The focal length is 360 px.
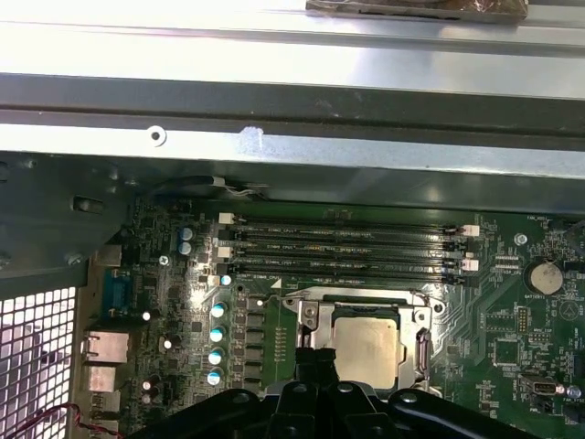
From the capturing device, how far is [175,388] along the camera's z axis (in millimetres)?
228

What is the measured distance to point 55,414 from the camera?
0.598 feet

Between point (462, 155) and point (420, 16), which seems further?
point (420, 16)

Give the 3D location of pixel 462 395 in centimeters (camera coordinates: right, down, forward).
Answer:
(10.8, 10.9, 22.7)

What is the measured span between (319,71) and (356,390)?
0.736 feet

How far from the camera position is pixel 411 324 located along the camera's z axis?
22.3 centimetres

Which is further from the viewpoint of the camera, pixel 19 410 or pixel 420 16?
pixel 420 16

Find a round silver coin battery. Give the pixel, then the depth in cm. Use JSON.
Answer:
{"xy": [546, 273], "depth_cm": 22.4}

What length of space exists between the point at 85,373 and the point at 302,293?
0.432 feet

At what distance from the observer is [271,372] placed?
22.8 cm

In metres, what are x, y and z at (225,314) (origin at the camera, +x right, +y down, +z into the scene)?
(-0.041, 0.057, 0.230)

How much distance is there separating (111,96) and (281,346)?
0.601 ft

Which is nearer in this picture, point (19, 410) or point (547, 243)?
point (19, 410)

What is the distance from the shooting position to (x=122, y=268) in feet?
0.756

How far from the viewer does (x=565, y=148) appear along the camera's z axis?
0.085m

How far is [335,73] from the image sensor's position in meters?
0.266

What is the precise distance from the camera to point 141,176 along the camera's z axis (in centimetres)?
17.3
